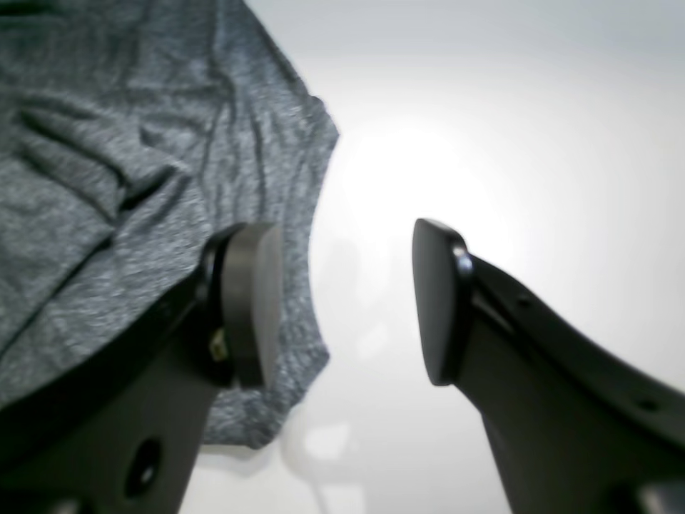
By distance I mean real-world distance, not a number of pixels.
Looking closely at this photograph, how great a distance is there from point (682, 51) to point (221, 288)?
37.7 centimetres

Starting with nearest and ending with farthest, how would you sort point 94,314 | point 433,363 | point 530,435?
point 530,435
point 433,363
point 94,314

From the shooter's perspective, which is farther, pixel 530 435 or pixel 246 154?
pixel 246 154

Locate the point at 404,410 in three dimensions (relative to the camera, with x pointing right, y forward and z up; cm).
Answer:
(3.3, 20.4, -8.0)

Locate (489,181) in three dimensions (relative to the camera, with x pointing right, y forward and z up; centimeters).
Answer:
(9.3, 24.8, 4.8)

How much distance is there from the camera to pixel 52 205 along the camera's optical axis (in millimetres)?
238

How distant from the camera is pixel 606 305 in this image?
0.221m

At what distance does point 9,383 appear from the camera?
201mm

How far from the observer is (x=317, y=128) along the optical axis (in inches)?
10.18

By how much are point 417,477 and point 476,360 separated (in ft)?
0.460

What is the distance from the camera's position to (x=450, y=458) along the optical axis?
0.645 ft

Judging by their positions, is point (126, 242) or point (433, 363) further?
point (126, 242)

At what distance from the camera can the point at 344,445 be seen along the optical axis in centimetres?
19.8

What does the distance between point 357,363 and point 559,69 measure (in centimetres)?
25.1

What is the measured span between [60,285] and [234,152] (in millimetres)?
127

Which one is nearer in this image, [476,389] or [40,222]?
[476,389]

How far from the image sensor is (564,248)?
0.233 m

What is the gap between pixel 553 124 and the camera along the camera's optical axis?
26.3 centimetres

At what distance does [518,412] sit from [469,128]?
22.9 cm

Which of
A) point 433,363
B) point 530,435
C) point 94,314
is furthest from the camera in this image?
point 94,314

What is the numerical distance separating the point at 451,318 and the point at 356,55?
0.836 feet

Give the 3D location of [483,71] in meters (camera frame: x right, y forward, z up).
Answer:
(0.101, 0.279, 0.133)

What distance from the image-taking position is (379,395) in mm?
206
